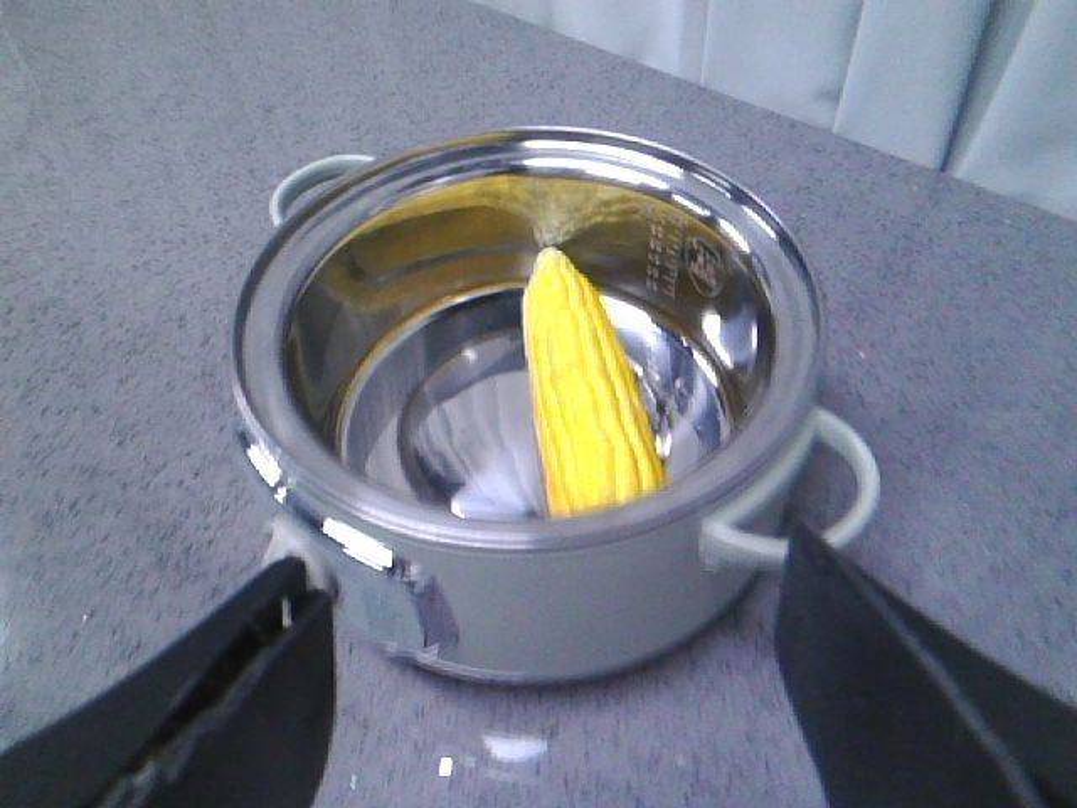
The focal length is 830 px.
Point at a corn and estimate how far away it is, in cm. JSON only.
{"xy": [593, 428], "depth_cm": 33.8}
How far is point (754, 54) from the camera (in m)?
0.629
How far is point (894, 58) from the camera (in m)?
0.561
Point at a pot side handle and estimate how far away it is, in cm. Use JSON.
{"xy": [727, 542], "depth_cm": 27.9}
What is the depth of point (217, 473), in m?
0.448
